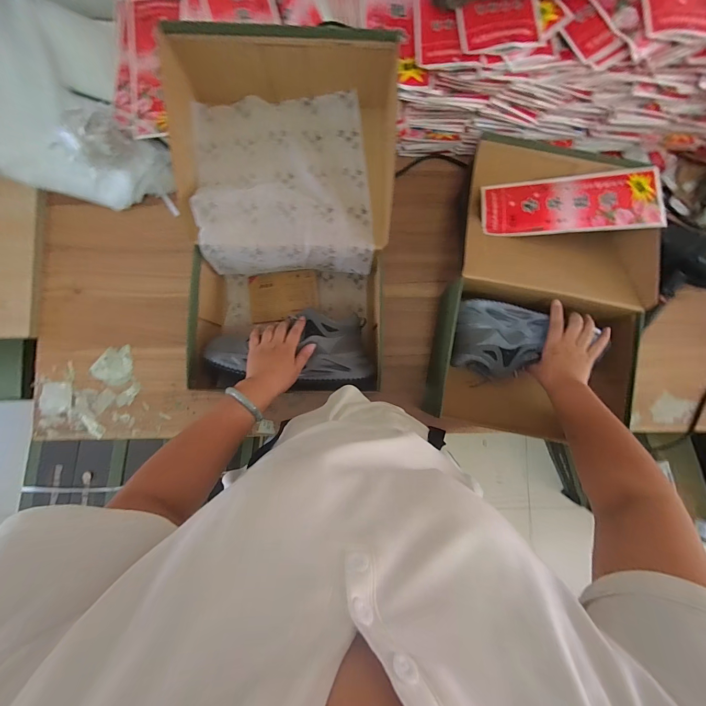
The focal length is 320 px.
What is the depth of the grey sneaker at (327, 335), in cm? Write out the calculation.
Edge pixels: (202, 354), (367, 354)
Real span across the line of sight: about 30.1 cm
Span in pixels = 367 - 202 = 165 px
Distance = focal length * real span / span in pixels = 320 * 30.1 / 165 = 58.4 cm
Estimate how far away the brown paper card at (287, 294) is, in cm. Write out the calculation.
Edge pixels: (249, 300), (318, 292)
Real span across the line of sight: about 14.4 cm
Span in pixels = sqrt((318 - 249)^2 + (300 - 292)^2) = 69 px
Distance = focal length * real span / span in pixels = 320 * 14.4 / 69 = 66.8 cm
